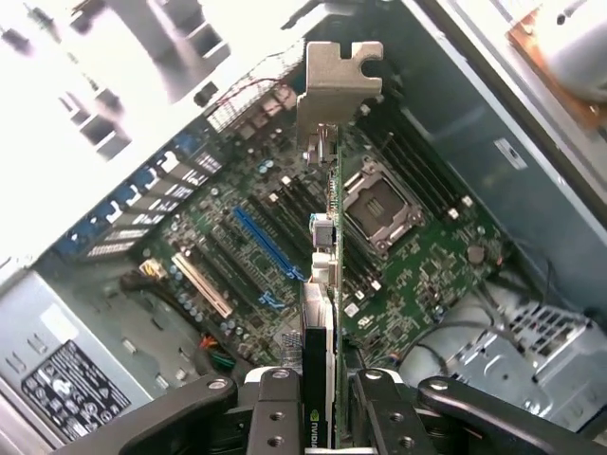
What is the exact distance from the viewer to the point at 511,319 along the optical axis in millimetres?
432

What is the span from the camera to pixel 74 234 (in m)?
0.295

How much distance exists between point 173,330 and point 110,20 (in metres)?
0.350

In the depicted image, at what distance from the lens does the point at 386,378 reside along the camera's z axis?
0.105 metres

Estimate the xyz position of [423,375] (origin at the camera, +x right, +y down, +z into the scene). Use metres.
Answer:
(0.141, 0.168, 0.433)

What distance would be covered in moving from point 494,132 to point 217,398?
298 millimetres

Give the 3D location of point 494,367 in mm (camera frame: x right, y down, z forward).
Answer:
(176, 124, 340)

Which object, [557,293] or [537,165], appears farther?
[557,293]

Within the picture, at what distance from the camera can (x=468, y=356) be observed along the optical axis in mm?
344

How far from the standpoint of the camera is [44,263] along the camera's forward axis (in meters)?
0.274

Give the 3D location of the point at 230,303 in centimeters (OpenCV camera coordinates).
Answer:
(-7.9, 7.9, 41.0)

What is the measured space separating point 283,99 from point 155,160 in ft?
0.495

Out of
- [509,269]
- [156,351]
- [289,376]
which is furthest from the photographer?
[509,269]

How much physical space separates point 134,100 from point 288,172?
0.194 metres

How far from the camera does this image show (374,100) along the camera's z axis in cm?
40.0

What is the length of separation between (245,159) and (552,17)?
1.291ft

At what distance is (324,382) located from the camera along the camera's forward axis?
122mm

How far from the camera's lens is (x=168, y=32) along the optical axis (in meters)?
0.418

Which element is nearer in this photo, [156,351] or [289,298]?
[156,351]

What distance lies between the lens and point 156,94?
42.0cm

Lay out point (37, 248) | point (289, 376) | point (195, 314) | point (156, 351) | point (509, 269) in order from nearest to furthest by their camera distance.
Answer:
point (289, 376), point (37, 248), point (156, 351), point (195, 314), point (509, 269)

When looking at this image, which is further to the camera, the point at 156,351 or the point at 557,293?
the point at 557,293

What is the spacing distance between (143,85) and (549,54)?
47.2cm
